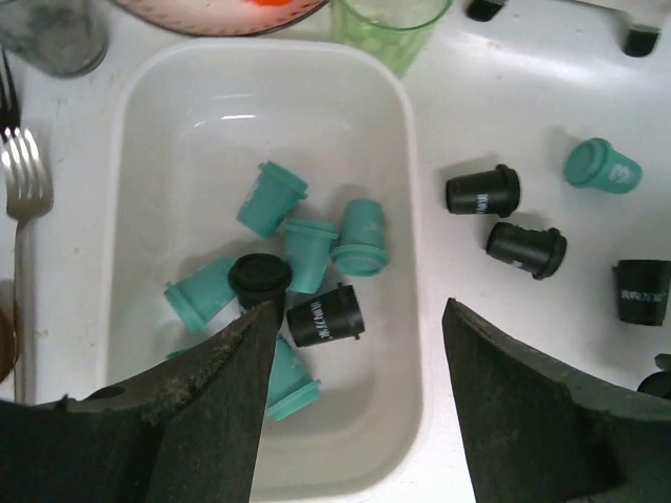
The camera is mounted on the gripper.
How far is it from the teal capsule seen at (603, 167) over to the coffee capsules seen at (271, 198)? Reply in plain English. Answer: In the real scene, the teal capsule seen at (603, 167) and the coffee capsules seen at (271, 198) are separated by 0.223 m, point to point.
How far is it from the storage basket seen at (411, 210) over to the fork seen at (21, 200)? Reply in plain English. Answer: In the real scene, the storage basket seen at (411, 210) and the fork seen at (21, 200) are separated by 0.245 m, point to point.
